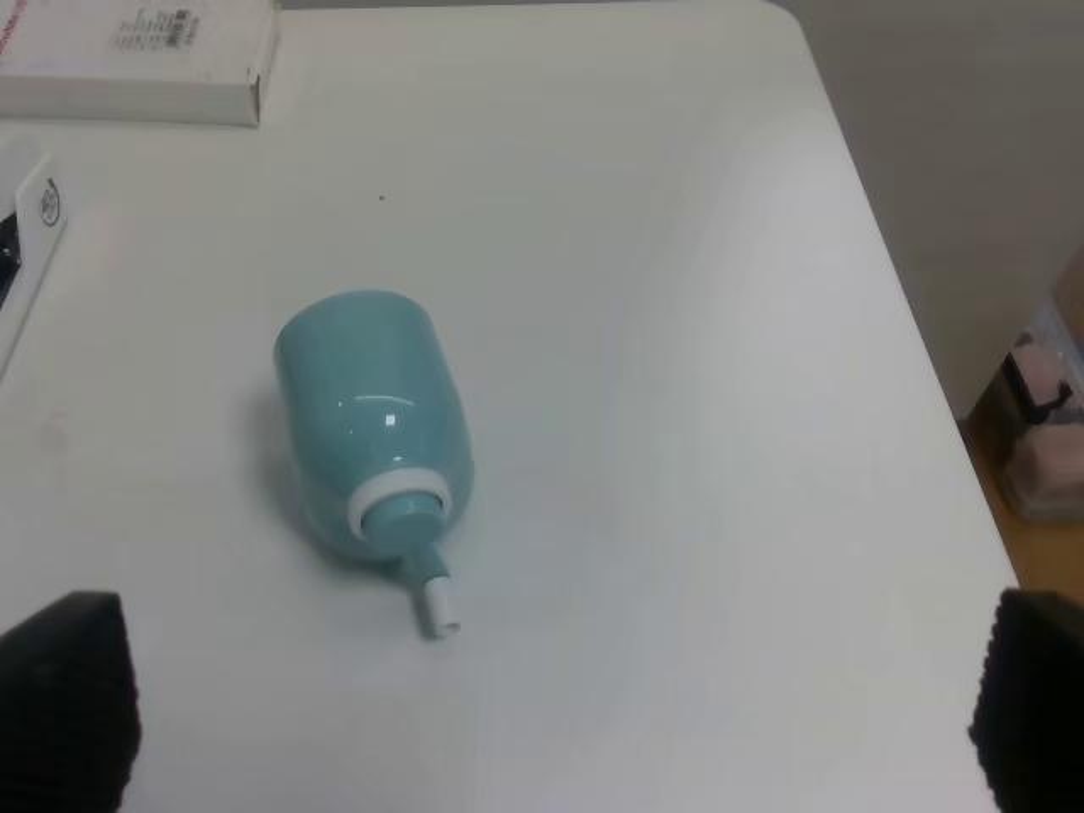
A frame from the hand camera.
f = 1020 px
- Hey, how wide's the teal bottle?
- Close to 63 millimetres.
- How long is the teal bottle, as best you can tell?
- Somewhere around 112 millimetres.
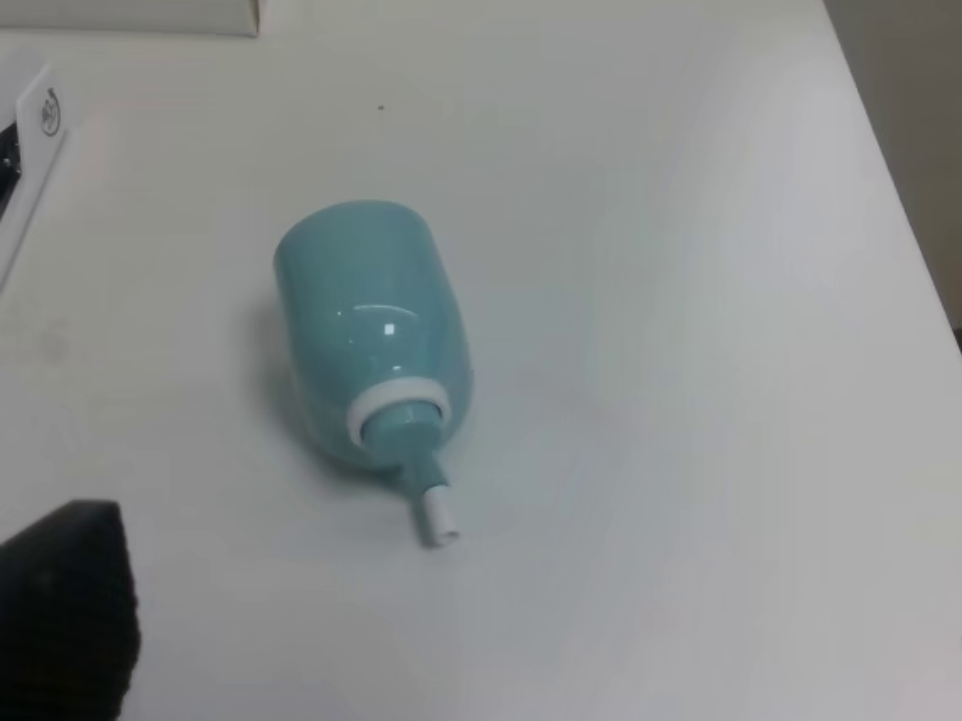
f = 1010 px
- Hey, how wide's the sharpener?
- Close to 62 millimetres.
- How long is the sharpener, as best you can tell?
- Somewhere around 114 millimetres.
